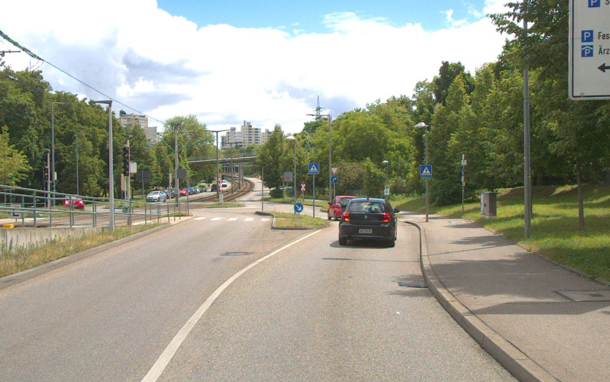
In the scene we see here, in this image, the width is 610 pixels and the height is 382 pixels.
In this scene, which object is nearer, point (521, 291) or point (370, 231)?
point (521, 291)

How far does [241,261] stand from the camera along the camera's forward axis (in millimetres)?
13816

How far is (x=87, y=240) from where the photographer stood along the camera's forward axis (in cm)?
1670

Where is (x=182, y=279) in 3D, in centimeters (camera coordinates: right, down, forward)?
(-223, 153, 1099)

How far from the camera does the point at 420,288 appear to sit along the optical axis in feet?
33.9

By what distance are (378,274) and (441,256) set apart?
2896mm

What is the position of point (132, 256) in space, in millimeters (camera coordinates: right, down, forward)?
(-4215, 1537, 14678)

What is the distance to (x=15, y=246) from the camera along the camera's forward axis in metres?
13.1

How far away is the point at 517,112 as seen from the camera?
2011cm

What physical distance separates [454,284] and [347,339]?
3.70m

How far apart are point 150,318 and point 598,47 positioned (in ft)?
24.4

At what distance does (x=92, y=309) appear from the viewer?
8.18 metres

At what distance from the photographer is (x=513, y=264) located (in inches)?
480

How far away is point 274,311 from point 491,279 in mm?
4214

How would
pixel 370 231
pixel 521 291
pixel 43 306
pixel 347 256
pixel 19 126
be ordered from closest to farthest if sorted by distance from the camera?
pixel 43 306, pixel 521 291, pixel 347 256, pixel 370 231, pixel 19 126

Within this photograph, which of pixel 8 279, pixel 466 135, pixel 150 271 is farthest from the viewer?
pixel 466 135

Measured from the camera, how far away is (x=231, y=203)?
2525 inches

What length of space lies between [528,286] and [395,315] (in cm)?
269

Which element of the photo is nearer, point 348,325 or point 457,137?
point 348,325

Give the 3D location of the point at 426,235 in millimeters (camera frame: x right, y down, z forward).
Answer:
(4404, 1525, 21946)

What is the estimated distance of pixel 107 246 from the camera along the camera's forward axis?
1602 centimetres

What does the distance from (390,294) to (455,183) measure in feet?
116

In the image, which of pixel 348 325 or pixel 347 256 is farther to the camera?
pixel 347 256
